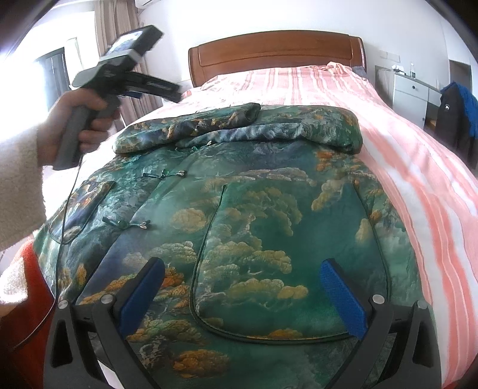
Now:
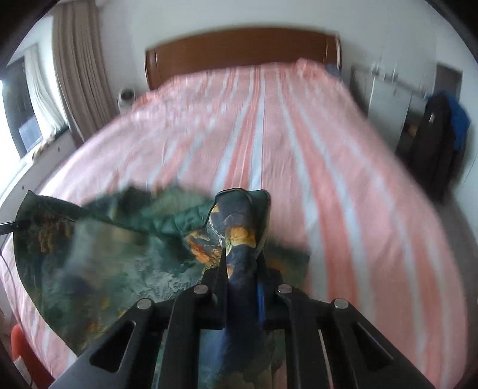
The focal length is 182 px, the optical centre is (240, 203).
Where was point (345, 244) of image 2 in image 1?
[387, 140]
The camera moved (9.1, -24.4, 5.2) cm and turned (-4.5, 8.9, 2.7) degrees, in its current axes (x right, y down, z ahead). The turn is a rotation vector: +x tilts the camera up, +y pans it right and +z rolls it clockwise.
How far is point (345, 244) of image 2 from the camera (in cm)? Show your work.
Match in image 1: (387, 140)
Lens distortion: too large to triangulate
Depth ~ 26.4 cm
